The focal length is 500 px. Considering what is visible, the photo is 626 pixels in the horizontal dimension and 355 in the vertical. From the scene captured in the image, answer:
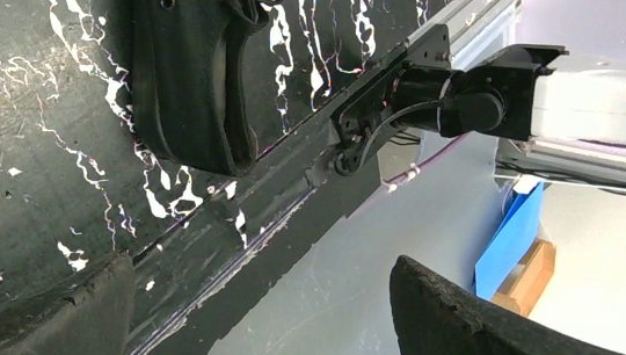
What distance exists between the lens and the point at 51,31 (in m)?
0.260

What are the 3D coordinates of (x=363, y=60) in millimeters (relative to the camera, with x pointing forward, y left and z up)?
(479, -46, 109)

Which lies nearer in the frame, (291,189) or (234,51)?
(234,51)

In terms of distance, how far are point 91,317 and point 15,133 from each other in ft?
0.647

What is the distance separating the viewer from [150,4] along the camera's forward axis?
0.267 metres

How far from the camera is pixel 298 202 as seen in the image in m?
0.456

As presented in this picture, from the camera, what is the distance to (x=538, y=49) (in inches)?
17.63

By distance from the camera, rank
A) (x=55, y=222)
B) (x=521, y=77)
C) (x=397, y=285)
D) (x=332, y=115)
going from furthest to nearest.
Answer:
(x=332, y=115), (x=521, y=77), (x=55, y=222), (x=397, y=285)

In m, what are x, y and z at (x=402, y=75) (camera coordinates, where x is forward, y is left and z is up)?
(0.507, -0.087, 0.099)

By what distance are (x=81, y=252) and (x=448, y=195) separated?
1.689 feet

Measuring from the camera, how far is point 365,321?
0.614 meters

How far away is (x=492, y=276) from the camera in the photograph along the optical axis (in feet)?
2.940

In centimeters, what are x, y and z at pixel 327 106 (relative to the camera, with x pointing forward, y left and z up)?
(45.8, -1.2, 6.4)

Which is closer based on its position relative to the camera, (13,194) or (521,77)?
(13,194)

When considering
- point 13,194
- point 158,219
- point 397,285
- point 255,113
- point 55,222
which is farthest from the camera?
point 255,113

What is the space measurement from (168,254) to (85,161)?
0.326 ft

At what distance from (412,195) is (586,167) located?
0.301 m

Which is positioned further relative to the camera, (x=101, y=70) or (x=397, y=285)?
(x=101, y=70)

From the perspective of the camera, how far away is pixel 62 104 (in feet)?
0.895

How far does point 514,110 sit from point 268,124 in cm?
20.5

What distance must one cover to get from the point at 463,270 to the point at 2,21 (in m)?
0.737

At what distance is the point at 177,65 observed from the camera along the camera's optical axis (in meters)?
0.274

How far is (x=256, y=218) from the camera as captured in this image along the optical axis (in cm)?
41.9
